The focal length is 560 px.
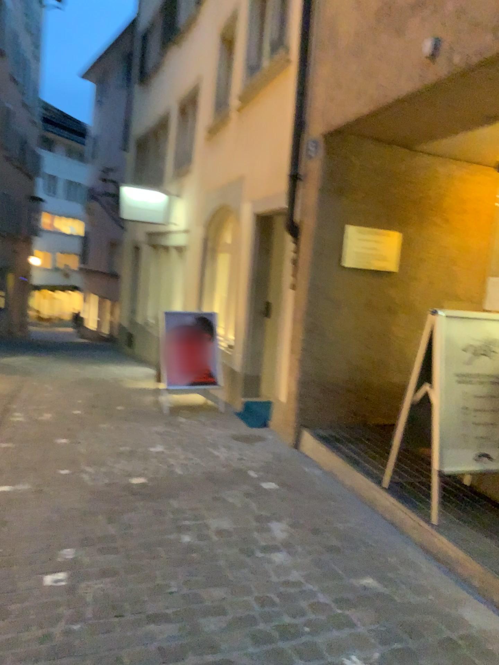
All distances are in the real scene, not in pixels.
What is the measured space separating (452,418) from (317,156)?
7.63ft

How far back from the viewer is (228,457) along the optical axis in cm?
425

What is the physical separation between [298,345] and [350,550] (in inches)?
73.7

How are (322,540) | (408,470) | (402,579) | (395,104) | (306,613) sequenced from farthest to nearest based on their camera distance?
(408,470) → (395,104) → (322,540) → (402,579) → (306,613)

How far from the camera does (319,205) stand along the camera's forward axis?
14.4ft

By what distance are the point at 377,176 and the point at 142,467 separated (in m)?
2.92

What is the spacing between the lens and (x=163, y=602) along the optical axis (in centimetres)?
230

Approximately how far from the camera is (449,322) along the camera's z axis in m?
3.03

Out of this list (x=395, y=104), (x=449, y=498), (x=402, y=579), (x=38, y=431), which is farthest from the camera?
(x=38, y=431)

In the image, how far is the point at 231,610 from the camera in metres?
2.26

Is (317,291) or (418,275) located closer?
(317,291)

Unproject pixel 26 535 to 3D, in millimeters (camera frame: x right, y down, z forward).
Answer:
(-1145, 1081, 2859)

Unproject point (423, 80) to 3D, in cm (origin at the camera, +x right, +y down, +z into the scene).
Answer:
(98, -137, 311)

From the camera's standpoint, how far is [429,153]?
15.3ft

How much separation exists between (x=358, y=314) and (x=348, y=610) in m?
2.70

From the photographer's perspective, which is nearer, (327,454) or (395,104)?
(395,104)

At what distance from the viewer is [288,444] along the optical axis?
4.64m

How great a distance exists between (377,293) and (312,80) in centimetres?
184

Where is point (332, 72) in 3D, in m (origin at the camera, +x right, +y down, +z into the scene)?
(0.65, -1.95, 4.28)

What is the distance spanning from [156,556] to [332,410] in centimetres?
233

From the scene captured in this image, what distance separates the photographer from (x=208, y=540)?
9.41ft

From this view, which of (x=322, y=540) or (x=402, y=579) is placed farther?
(x=322, y=540)

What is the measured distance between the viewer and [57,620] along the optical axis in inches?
84.6
